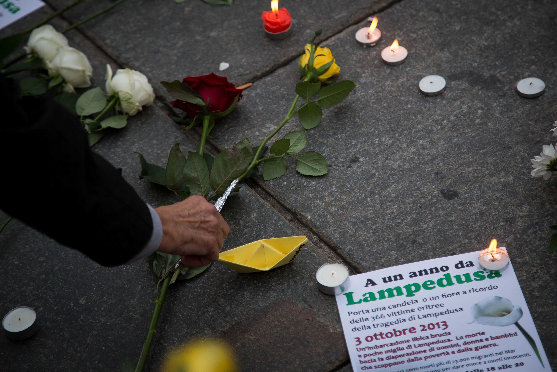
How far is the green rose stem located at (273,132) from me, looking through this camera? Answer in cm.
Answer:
Approximately 78.1 centimeters.
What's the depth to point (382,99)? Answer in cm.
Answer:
Approximately 84.6 centimeters.
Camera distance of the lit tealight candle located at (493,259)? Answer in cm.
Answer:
Approximately 66.1 centimeters.
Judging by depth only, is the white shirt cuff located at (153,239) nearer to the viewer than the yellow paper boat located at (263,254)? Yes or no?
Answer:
Yes.
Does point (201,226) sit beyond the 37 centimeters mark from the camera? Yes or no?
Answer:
Yes.
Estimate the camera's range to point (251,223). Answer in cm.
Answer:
Approximately 74.9 centimeters.
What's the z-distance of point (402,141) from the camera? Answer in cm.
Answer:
Approximately 79.5 centimeters.
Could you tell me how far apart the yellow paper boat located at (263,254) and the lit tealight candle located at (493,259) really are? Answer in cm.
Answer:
Approximately 27.6 centimeters.
